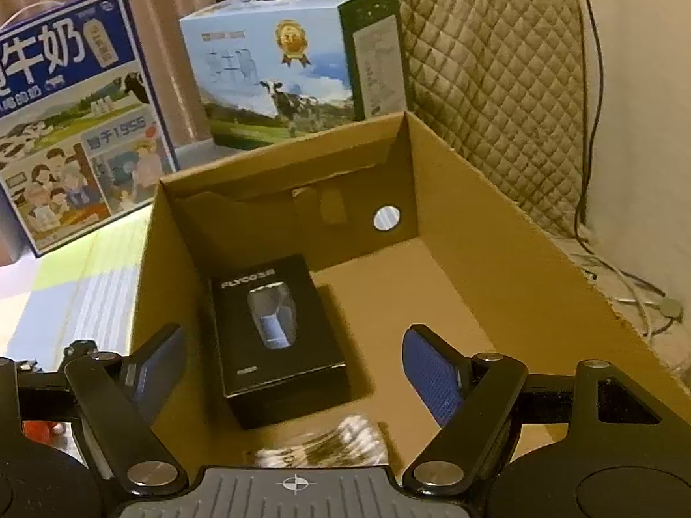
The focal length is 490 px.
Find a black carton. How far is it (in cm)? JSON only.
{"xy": [282, 367], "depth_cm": 30.0}
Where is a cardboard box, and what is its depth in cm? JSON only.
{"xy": [282, 64], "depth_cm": 55.2}
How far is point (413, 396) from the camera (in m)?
0.311
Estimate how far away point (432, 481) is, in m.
0.056
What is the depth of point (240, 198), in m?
0.394
